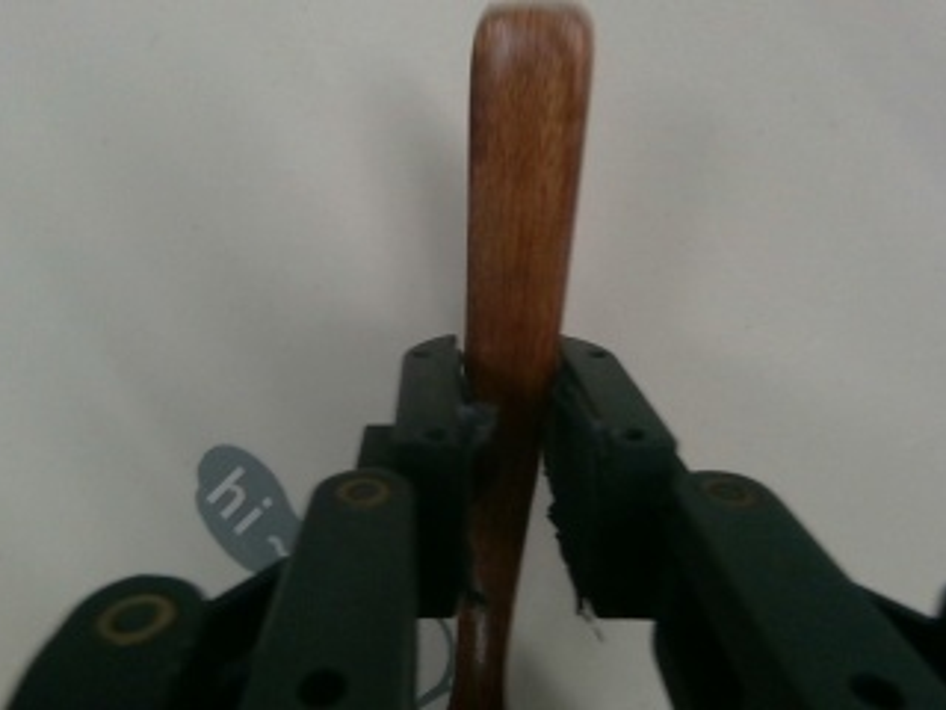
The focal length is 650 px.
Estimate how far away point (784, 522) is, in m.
0.066
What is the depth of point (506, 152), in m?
0.079
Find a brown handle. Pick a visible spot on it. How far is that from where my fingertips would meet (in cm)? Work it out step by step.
Where the fingertips would meet: at (499, 392), depth ≈ 11.2 cm
Brown handle: at (533, 39), depth ≈ 7.4 cm
Forward = object depth - fingertip depth = 7.4 - 11.2 = -3.8 cm
Right of the fingertips ≈ 0.1 cm
Down from the fingertips ≈ -4.3 cm
Distance = sqrt(forward^2 + right^2 + down^2) = sqrt((-3.8)^2 + 0.1^2 + (-4.3)^2) = 5.7 cm
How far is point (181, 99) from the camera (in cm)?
13.8
